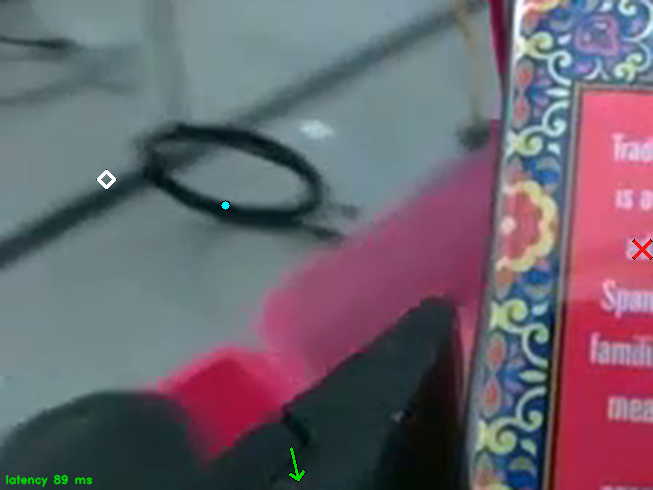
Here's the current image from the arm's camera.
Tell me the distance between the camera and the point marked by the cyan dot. 1.63m, roughly.
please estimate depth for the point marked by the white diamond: The depth is 1.77m.
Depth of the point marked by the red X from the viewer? Roughly 0.06m from the viewpoint.
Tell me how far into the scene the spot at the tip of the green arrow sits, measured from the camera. Looks like 0.07m.
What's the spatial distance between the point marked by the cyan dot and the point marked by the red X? Around 1.58m, point to point.
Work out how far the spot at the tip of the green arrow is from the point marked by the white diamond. ~1.75m
